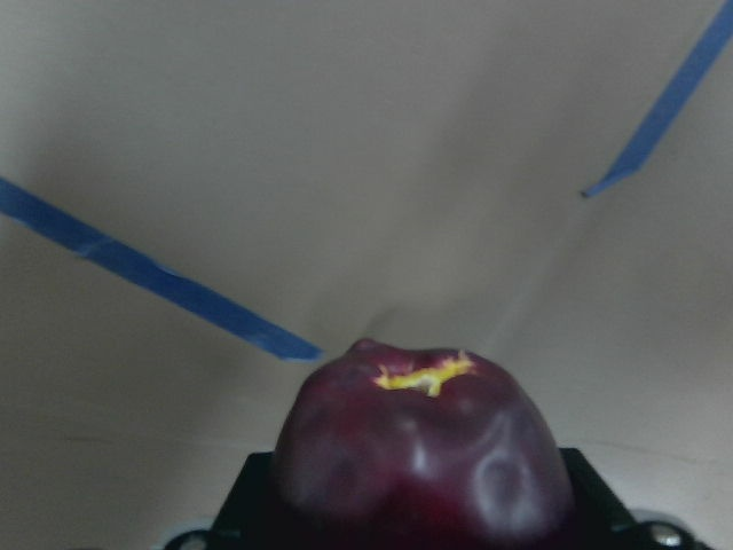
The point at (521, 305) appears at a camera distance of 7.4 in.
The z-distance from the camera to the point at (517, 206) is 7.1 in.
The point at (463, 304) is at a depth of 7.3 in.
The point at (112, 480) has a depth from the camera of 7.0 in.
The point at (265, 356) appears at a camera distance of 7.0 in.
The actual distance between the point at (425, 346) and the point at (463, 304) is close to 0.8 in.
